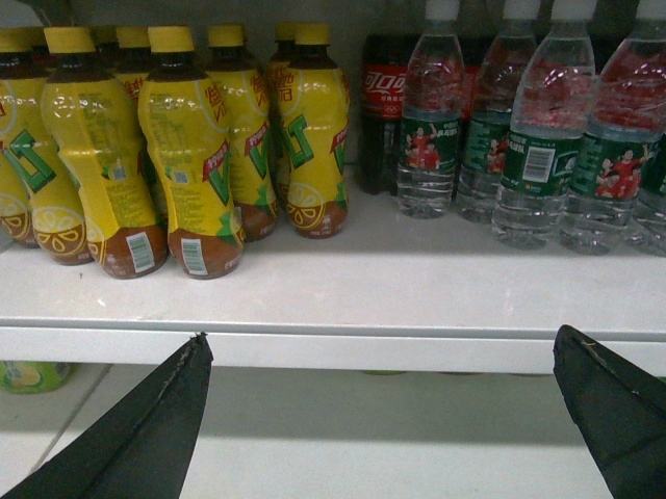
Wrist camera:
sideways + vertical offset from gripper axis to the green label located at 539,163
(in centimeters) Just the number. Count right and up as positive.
(17.2, -4.8)

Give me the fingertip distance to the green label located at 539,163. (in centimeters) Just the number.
34.4

